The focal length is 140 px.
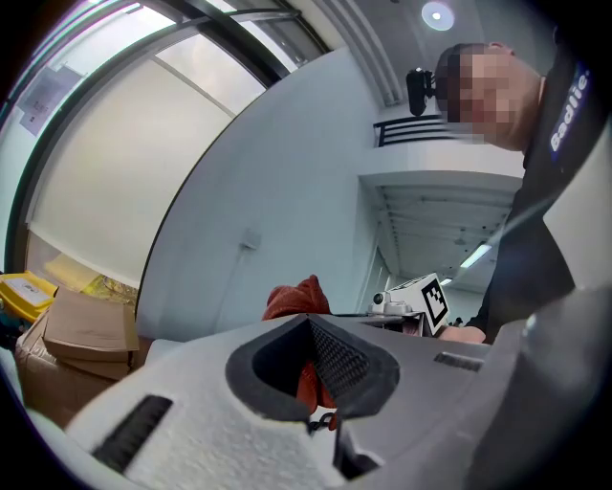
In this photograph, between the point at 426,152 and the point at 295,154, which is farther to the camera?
the point at 426,152

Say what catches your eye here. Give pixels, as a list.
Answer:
- cloth [294, 295]

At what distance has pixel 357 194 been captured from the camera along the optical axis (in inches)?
58.57

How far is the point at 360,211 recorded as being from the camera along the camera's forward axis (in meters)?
1.61

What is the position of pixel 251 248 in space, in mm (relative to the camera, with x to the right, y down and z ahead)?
(-267, 21, 671)

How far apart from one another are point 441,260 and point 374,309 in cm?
417.8

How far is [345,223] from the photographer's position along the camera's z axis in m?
1.35

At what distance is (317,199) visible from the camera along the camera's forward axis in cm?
99.4

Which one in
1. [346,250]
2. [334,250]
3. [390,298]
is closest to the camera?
[390,298]

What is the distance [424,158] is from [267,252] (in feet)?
5.37

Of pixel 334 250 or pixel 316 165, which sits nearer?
pixel 316 165

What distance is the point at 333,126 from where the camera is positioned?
1.03m

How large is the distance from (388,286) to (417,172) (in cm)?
417.5

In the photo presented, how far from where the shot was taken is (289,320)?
9.6 centimetres

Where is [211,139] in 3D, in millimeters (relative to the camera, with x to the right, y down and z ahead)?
(-591, -650, 680)

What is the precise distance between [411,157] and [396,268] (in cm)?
382.3

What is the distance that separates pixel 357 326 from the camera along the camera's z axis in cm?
8.0

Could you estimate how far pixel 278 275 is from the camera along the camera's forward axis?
0.81 metres
